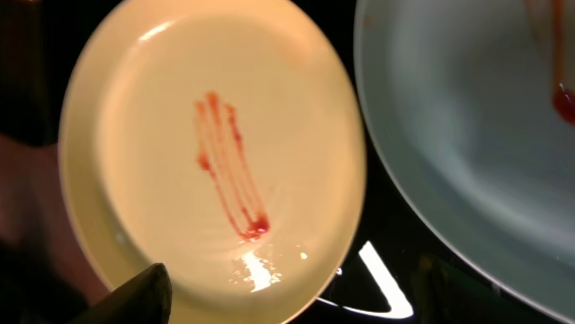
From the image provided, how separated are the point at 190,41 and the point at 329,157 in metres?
0.10

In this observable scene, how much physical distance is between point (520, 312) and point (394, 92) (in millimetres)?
91

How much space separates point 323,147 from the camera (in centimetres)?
15.7

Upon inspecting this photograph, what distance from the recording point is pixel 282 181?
169 millimetres

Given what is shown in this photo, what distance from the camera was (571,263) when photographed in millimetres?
117

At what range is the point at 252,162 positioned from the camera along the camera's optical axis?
17.6 centimetres

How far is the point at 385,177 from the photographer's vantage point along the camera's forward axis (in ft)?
0.48

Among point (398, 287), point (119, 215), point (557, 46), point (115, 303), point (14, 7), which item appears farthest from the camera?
point (14, 7)

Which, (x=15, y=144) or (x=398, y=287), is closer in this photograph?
(x=398, y=287)

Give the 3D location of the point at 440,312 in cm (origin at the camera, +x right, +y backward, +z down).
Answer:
(3.8, -8.1, 3.7)

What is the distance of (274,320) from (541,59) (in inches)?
6.16

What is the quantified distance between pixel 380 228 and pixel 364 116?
5.4cm

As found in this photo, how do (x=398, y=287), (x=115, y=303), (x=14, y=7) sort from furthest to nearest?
1. (x=14, y=7)
2. (x=398, y=287)
3. (x=115, y=303)

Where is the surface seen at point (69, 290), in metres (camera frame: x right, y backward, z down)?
(-0.205, -0.304, 0.121)

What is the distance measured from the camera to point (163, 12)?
0.18 meters

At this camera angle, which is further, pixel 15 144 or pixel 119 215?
pixel 15 144

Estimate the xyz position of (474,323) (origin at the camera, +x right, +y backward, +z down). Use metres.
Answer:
(0.038, -0.067, 0.033)

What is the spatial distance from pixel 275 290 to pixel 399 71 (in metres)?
0.12

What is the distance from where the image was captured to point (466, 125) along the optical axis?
127mm

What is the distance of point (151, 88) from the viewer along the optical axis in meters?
0.20

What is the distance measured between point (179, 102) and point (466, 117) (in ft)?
0.49

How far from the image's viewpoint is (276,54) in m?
0.16
